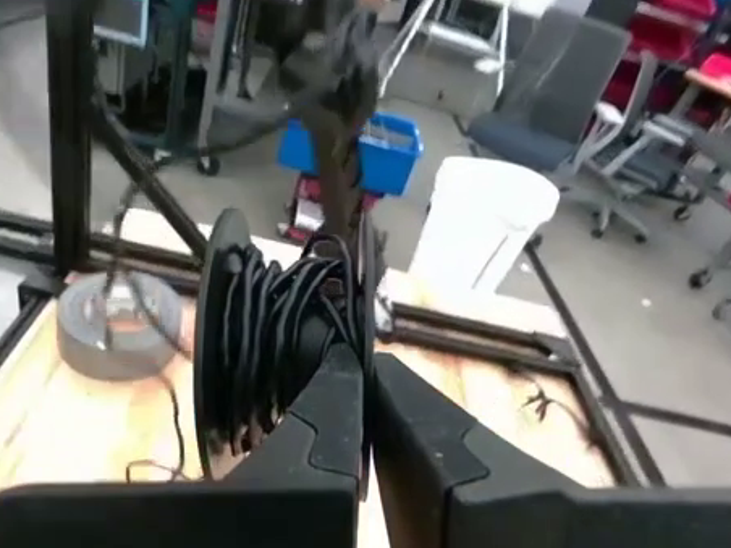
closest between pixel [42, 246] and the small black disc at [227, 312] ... The small black disc at [227, 312]
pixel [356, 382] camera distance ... 0.09 m
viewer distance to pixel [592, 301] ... 2.76 m
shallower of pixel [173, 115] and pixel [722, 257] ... Pixel [173, 115]
